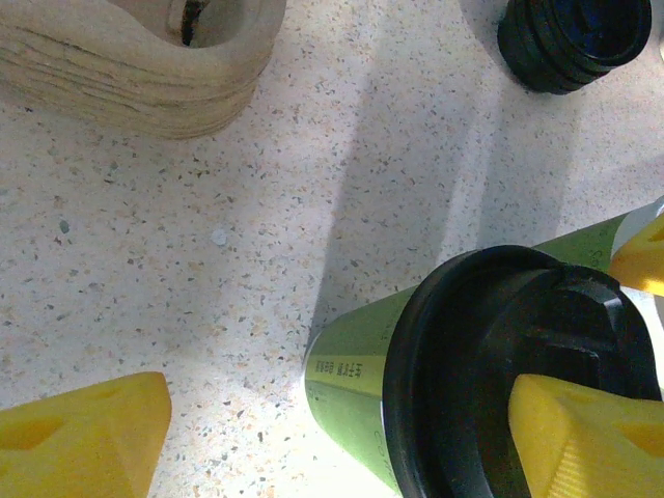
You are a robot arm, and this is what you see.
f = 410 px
What distance lies between the lidded cup at (358, 363) and the tips of the gripper? 3.2 cm
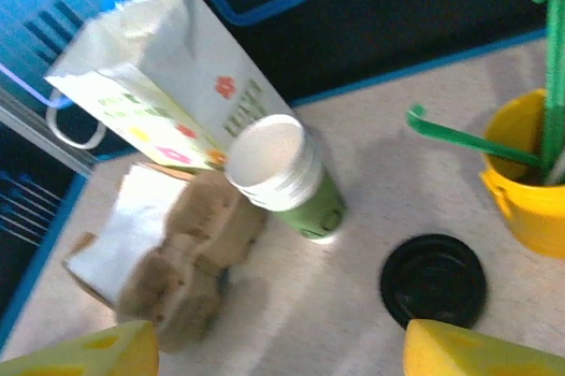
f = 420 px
What distance lies between the brown cup carrier at (186, 262) and the tips of the gripper? 40.3 cm
